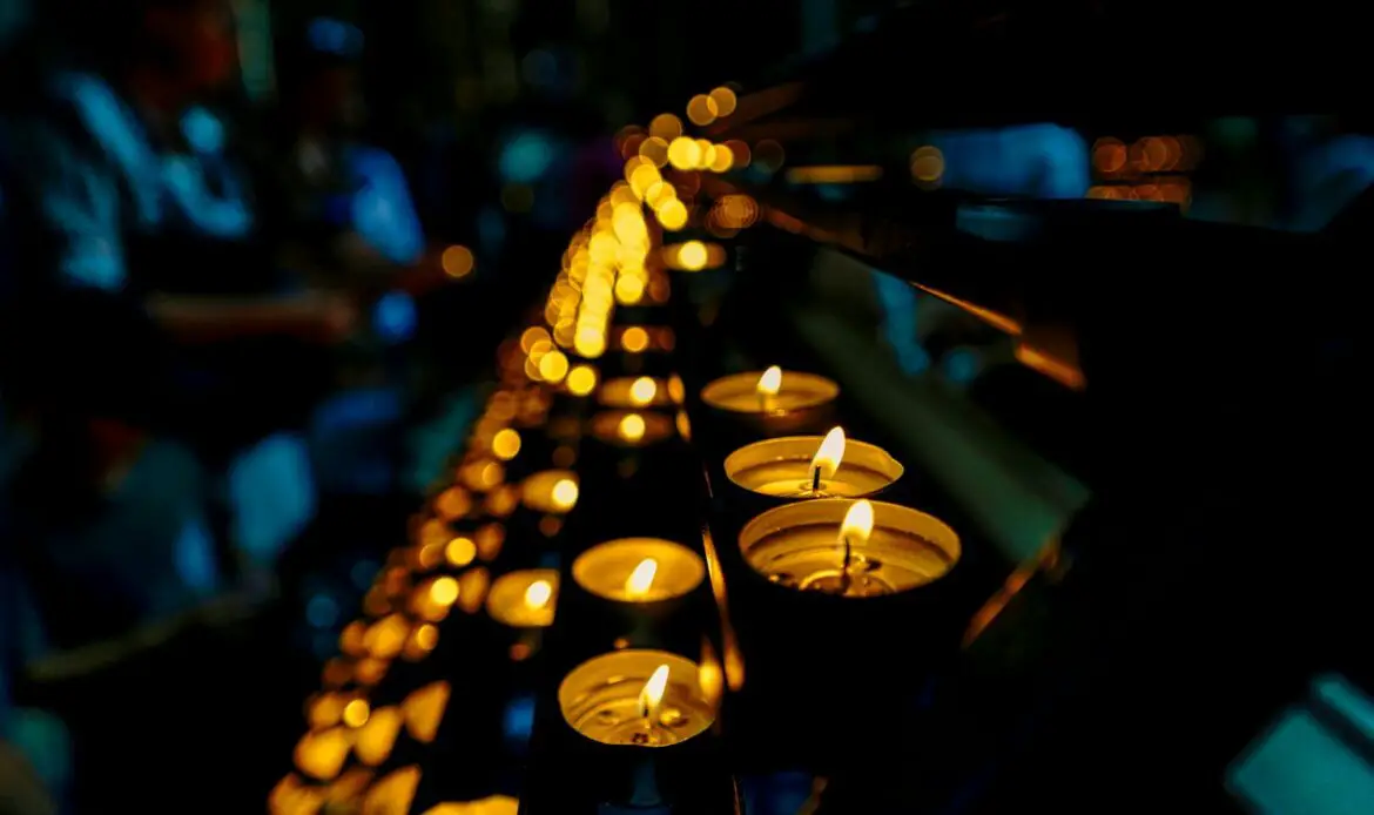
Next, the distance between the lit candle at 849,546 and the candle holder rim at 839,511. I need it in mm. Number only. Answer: 7
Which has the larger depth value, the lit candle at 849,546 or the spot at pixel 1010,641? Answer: lit candle at 849,546
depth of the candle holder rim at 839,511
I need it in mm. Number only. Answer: 192
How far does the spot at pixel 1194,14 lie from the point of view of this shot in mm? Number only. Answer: 153
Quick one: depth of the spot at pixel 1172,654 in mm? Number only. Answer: 99
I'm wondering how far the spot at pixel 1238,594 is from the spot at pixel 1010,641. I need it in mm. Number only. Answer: 22
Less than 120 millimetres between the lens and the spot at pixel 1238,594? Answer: yes
